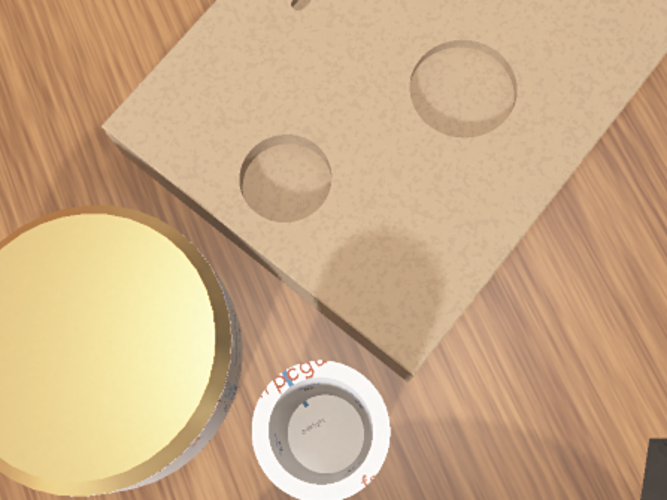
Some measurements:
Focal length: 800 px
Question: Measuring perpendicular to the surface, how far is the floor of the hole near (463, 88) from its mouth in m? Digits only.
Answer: 0.005

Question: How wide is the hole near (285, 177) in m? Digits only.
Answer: 0.029

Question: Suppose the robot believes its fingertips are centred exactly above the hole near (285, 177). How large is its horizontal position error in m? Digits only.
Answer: 0.084

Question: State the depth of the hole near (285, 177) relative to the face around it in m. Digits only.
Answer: 0.008

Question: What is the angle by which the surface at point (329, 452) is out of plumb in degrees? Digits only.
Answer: 90

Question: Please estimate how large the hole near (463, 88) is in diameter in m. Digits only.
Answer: 0.034

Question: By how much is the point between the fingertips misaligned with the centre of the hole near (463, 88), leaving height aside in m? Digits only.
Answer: 0.121

